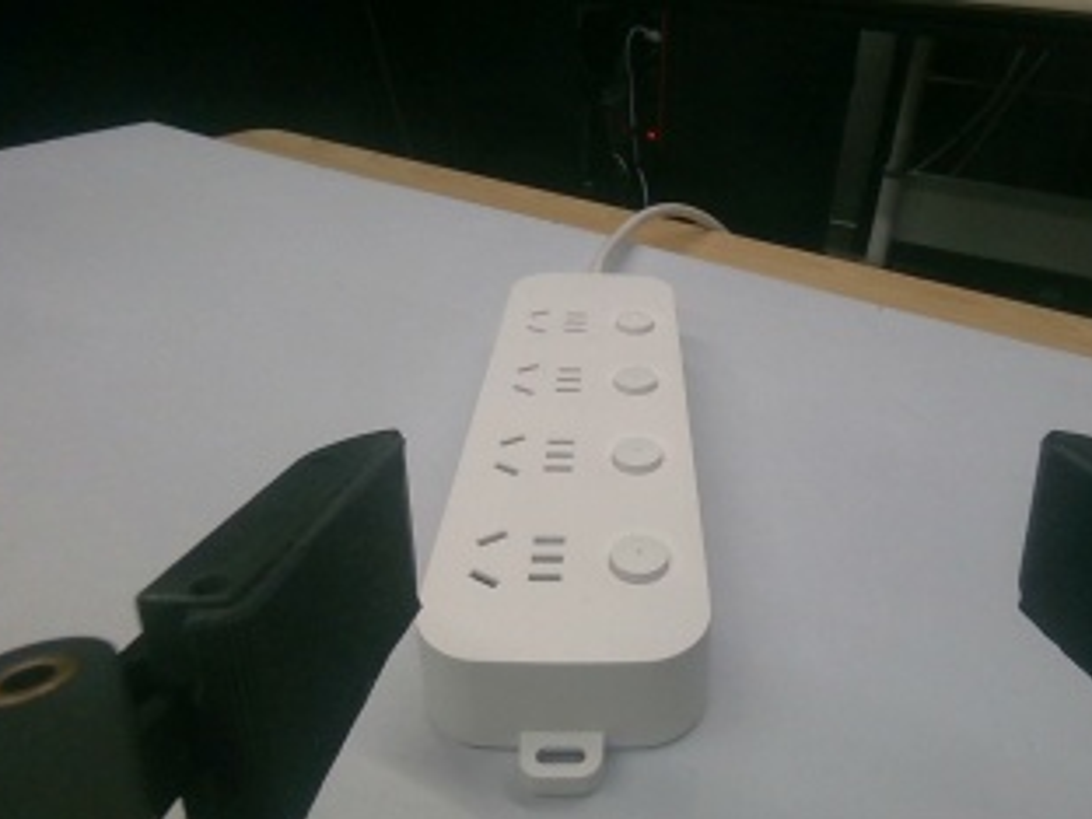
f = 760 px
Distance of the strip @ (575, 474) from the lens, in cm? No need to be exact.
21
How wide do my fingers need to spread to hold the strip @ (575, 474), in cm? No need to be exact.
7
